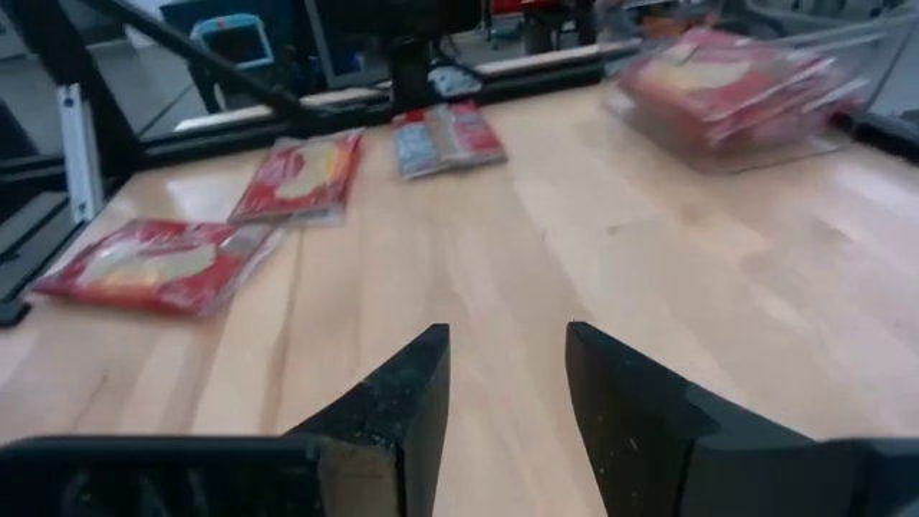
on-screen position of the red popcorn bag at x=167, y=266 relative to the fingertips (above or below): above
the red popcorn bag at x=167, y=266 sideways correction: 23.5 cm left
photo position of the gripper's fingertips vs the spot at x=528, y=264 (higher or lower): lower
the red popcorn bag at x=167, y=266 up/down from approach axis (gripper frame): 7.1 cm down
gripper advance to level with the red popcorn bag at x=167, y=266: 23.0 cm
